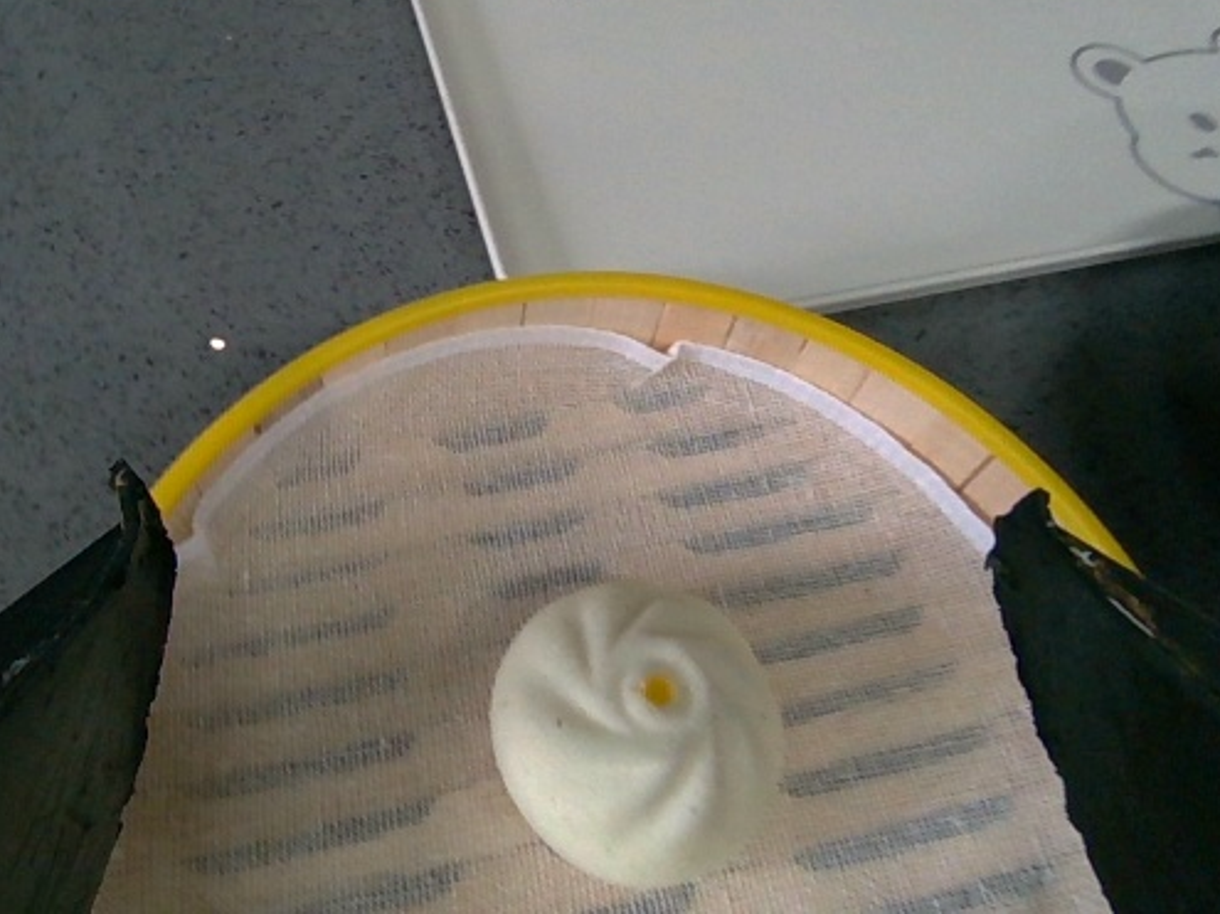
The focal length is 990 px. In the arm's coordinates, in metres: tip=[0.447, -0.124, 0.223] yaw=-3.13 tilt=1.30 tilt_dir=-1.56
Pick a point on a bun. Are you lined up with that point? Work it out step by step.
Bun: at (637, 730)
Where the gripper would land if lowered straight down: (505, 888)
Error right in the image ≈ 0.022 m
Error up in the image ≈ 0.017 m
Image right, in the arm's axes = (cos(yaw), sin(yaw)) = (cos(-3.13), sin(-3.13)) = (-1.000, -0.012)
Image up, in the arm's axes = (-sin(yaw), cos(yaw)) = (0.012, -1.000)
Move = error right × image right + error up × image up = 0.022 × (-1.000, -0.012) + 0.017 × (0.012, -1.000) = (-0.022, -0.017) m
New position = tip + move = (0.447, -0.124) + (-0.022, -0.017) = (0.425, -0.141) m
Distance to move = √((-0.022)² + (-0.017)²) = 0.028 m
Lined up (within 0.02 m)? 0.028 ≥ 0.02, so no
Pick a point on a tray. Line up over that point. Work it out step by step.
Tray: at (809, 55)
Where the gripper would land if lowered straight down: (505, 888)
Error right in the image ≈ 0.125 m
Error up in the image ≈ 0.303 m
Image right, in the arm's axes = (cos(yaw), sin(yaw)) = (cos(-3.13), sin(-3.13)) = (-1.000, -0.012)
Image up, in the arm's axes = (-sin(yaw), cos(yaw)) = (0.012, -1.000)
Move = error right × image right + error up × image up = 0.125 × (-1.000, -0.012) + 0.303 × (0.012, -1.000) = (-0.121, -0.304) m
New position = tip + move = (0.447, -0.124) + (-0.121, -0.304) = (0.326, -0.428) m
Distance to move = √((-0.121)² + (-0.304)²) = 0.327 m
Already lined up (within 0.02 m)? 0.327 ≥ 0.02, so no
